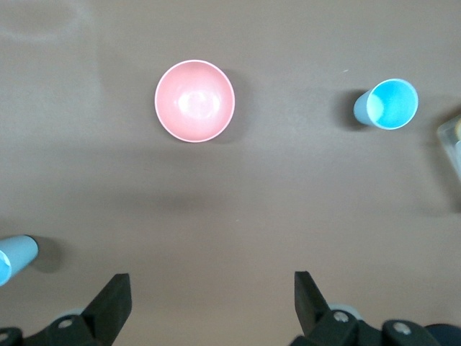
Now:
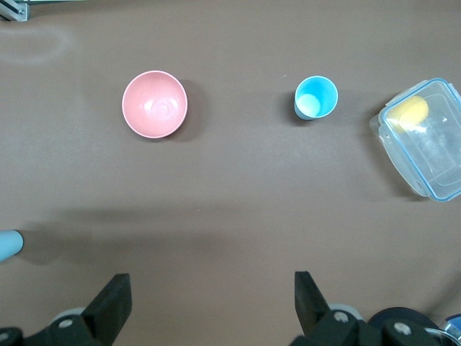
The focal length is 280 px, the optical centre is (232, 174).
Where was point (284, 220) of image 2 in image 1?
[331, 234]
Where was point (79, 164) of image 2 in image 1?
[99, 164]
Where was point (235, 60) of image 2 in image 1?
[288, 49]
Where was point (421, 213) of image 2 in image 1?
out of view
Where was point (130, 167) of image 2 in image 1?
[160, 170]
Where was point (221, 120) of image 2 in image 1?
[268, 120]
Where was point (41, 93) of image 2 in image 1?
[50, 77]
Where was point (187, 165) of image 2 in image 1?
[226, 170]
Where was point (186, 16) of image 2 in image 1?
out of view
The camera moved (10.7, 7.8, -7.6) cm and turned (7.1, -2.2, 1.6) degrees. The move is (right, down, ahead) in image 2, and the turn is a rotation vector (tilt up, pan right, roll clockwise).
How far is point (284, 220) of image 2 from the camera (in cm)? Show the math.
In image 1: (331, 234)
Lens distortion: small
With the camera's turn undone = (331, 234) rotated by (-7.1, 2.2, -1.6) degrees = (349, 270)
Parallax in x = 349 - 284 = 65 px
Pixels from centre = 349 - 232 = 117 px
Depth = (focal length * move right - pixels from centre * move ahead) / parallax = (280 * 10.7 - 117 * (-7.6)) / 65 = (2996 - (-889.2)) / 65 = 3885.2 / 65 = 59.8 cm
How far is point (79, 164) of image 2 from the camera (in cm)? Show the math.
In image 1: (99, 164)
Lens distortion: small
With the camera's turn undone = (99, 164) rotated by (-7.1, 2.2, -1.6) degrees = (112, 202)
Parallax in y = 202 - 164 = 38 px
Pixels from centre = 202 - 174 = 28 px
Depth = (focal length * move down - pixels from centre * move ahead) / parallax = (280 * 7.8 - 28 * (-7.6)) / 38 = (2184 - (-212.8)) / 38 = 2396.8 / 38 = 63.1 cm
